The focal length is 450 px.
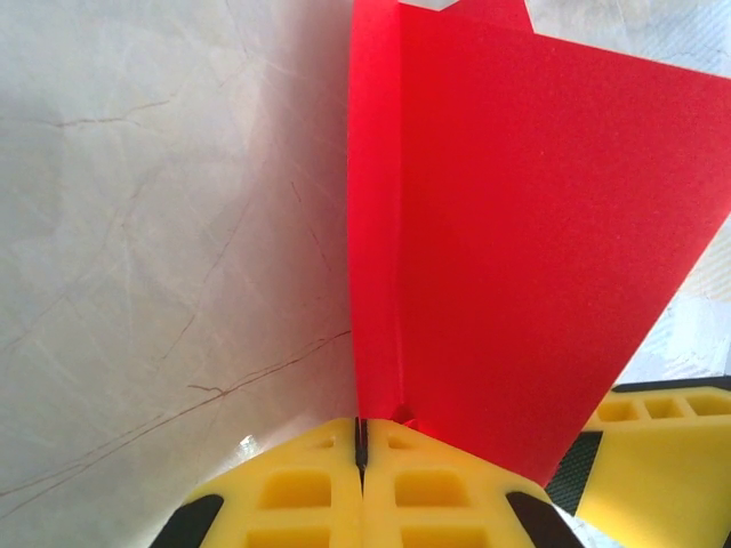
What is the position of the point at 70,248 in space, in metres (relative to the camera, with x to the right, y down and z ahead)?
(-0.044, -0.004, 0.068)

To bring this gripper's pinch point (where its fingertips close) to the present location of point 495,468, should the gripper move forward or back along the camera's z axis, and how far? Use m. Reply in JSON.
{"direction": "back", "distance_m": 0.023}

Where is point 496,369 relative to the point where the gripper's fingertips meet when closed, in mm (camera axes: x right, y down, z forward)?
(30, -14, 8)

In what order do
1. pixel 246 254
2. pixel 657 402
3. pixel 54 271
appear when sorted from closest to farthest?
pixel 54 271
pixel 246 254
pixel 657 402

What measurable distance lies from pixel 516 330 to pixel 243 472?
0.202 feet

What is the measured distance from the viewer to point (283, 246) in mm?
93

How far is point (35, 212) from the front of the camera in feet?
0.21

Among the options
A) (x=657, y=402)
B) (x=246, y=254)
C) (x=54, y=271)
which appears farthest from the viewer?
(x=657, y=402)

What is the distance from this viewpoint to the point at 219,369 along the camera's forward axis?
0.290 ft

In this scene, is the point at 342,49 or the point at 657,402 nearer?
the point at 342,49

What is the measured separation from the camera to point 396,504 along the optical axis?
6.2 centimetres

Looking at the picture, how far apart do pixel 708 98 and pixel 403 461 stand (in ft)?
0.26

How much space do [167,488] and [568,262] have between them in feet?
0.29

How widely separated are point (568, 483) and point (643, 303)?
6.6cm

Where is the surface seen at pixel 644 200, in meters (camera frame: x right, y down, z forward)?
(0.053, -0.014, 0.082)

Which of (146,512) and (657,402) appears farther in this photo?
(657,402)

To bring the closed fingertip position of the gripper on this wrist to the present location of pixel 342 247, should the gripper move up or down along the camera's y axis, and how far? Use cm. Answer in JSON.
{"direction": "up", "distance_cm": 4.2}

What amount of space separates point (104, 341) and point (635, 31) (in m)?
0.23

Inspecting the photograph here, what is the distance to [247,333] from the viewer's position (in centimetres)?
9.1

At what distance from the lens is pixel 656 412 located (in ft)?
0.42

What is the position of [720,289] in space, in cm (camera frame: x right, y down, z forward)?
(32.5, 1.2, 39.9)

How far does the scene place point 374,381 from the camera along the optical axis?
0.11 meters

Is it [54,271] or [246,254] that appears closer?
[54,271]

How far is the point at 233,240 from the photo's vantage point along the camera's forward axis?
0.09 metres

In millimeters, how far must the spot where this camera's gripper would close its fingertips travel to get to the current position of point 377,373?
18

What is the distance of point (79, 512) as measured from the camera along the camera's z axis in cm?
7.6

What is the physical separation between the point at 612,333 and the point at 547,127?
4.4 cm
